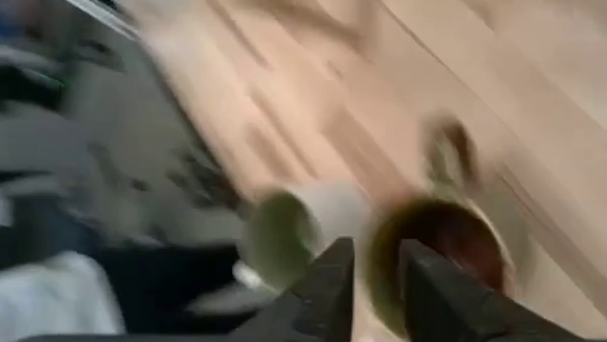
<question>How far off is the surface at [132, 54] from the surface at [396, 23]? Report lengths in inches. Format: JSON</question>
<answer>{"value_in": 20.1}</answer>
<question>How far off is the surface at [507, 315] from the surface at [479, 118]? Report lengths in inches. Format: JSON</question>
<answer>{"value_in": 11.3}</answer>
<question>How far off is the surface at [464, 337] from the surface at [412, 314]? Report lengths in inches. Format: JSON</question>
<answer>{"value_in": 1.1}</answer>
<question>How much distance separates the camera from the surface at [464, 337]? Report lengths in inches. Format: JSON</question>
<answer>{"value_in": 2.4}</answer>
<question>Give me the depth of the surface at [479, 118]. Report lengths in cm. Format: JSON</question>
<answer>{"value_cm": 31.8}</answer>
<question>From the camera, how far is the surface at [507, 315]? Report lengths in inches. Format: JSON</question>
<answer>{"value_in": 2.4}</answer>
